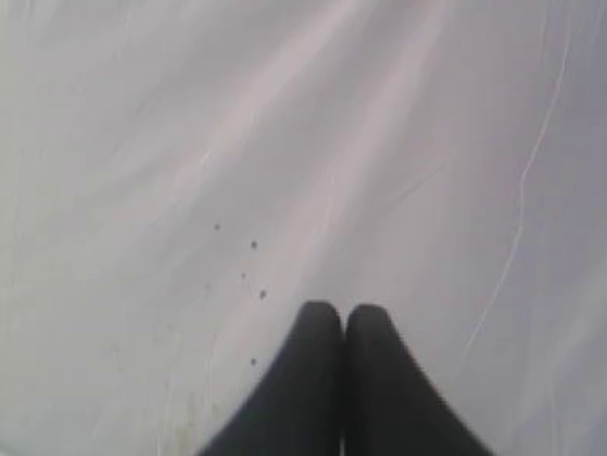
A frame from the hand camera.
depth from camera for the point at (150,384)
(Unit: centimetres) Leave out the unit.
104.6

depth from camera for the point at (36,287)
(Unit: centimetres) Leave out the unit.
114.0

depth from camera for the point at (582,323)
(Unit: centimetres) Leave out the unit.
76.1

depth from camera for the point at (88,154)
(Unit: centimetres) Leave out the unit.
108.4

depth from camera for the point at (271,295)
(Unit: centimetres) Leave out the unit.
95.1

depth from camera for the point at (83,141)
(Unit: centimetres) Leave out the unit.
108.8

